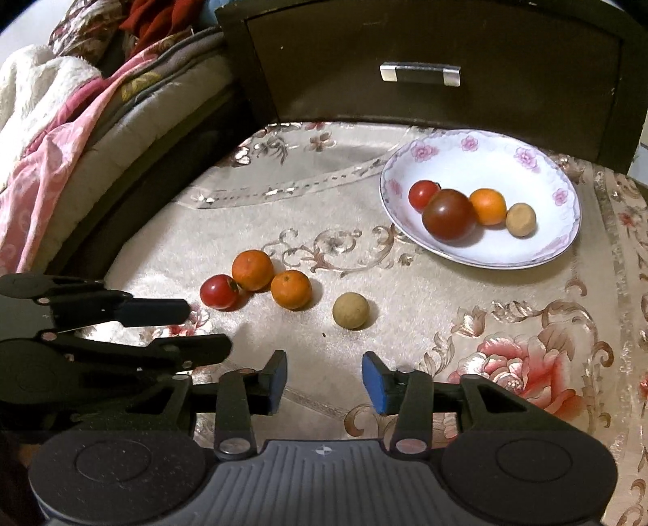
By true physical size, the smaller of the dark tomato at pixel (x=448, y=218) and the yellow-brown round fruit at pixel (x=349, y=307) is the yellow-brown round fruit.
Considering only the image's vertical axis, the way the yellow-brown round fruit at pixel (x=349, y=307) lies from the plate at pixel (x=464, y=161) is down.
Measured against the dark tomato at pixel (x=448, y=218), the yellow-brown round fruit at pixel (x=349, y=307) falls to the left in the image.
